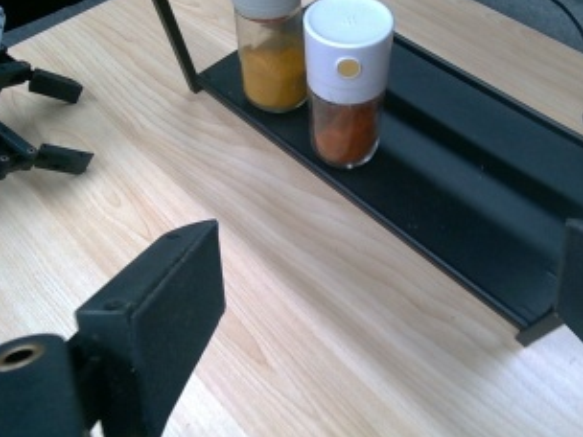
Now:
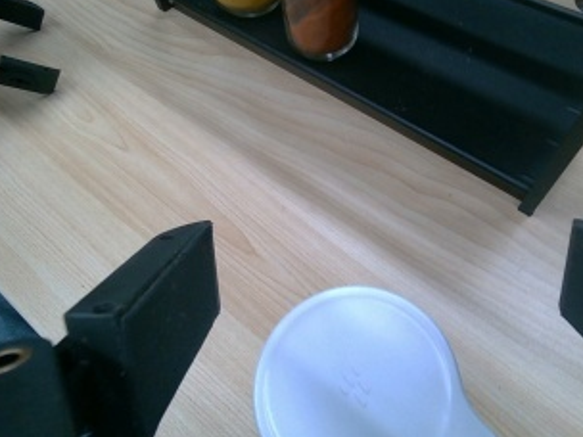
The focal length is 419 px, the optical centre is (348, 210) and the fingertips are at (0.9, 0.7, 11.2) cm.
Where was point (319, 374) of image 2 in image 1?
out of view
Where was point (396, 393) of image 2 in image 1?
out of view
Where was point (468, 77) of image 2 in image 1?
[479, 197]
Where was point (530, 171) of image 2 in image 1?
[530, 303]
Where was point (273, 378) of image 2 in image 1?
out of view
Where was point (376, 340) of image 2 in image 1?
out of view
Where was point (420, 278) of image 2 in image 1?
[419, 404]
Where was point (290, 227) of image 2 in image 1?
[301, 338]
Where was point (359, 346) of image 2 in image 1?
out of view
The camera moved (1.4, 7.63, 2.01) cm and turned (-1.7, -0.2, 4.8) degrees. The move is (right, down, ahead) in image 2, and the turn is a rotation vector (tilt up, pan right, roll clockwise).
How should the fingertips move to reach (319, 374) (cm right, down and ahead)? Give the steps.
In image 1: out of view, so can't triangulate
Depth ≈ 12.0 cm
Right of the camera = (x - centre x) · depth / focal length = (319 - 348) · 12.0 / 419 = -0.8 cm
Down from the camera = (y - centre y) · depth / focal length = (374 - 210) · 12.0 / 419 = 4.7 cm
From the fingertips = (right, down, depth) - fingertips = (-0.8, 4.7, 12.0) - (0.9, 0.7, 11.2) = (-1.7, 4.0, 0.8) cm
Between the fingers? no
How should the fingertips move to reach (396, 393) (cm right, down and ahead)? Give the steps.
In image 1: out of view, so can't triangulate
Depth ≈ 11.7 cm
Right of the camera = (x - centre x) · depth / focal length = (396 - 348) · 11.7 / 419 = 1.3 cm
Down from the camera = (y - centre y) · depth / focal length = (393 - 210) · 11.7 / 419 = 5.1 cm
From the fingertips = (right, down, depth) - fingertips = (1.3, 5.1, 11.7) - (0.9, 0.7, 11.2) = (0.4, 4.4, 0.5) cm
Between the fingers? no
